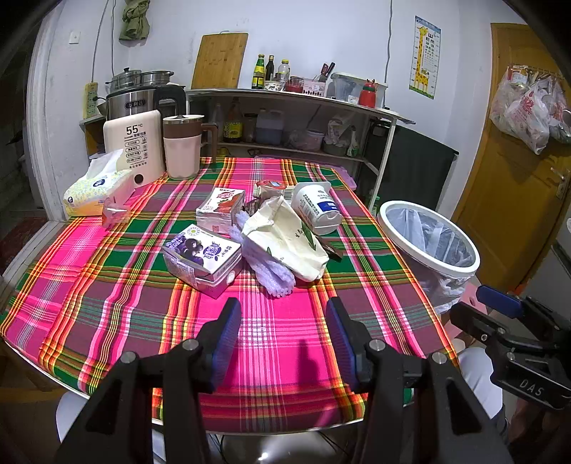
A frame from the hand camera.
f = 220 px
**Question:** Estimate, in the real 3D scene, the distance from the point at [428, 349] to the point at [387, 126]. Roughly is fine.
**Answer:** 1418 millimeters

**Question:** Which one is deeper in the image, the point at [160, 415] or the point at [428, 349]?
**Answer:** The point at [428, 349]

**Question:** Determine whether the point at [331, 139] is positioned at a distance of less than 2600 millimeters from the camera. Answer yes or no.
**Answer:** Yes

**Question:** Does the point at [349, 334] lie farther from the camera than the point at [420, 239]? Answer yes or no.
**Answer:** No

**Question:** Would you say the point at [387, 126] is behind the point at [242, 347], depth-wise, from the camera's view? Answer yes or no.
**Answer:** Yes

